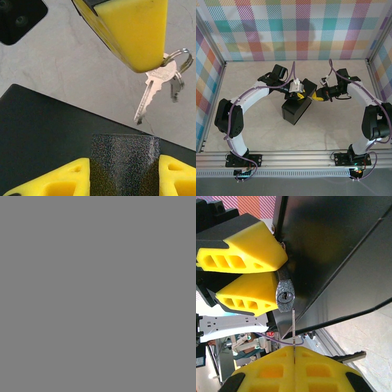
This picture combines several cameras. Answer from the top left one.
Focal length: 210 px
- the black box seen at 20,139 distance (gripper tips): 0.07 m
